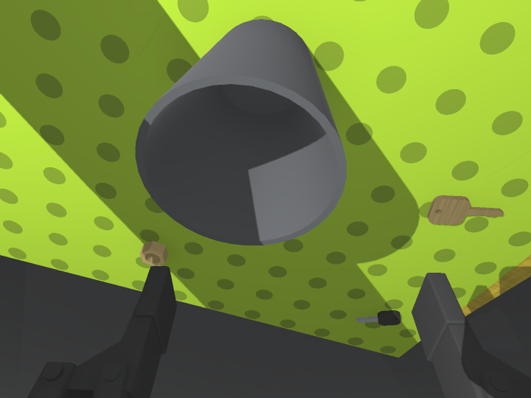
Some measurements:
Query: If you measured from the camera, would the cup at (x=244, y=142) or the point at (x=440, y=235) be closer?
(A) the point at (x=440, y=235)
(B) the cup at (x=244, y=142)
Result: B
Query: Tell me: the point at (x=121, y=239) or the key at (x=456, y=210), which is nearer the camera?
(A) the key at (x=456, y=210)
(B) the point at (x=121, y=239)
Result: A
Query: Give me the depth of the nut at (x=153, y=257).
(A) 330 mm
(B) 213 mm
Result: A
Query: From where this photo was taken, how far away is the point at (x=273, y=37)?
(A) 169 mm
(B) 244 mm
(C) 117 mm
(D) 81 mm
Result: A
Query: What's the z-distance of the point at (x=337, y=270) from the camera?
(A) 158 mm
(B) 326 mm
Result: B
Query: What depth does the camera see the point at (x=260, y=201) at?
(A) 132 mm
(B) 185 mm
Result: B
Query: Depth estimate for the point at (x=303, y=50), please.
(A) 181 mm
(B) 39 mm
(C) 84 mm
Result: A
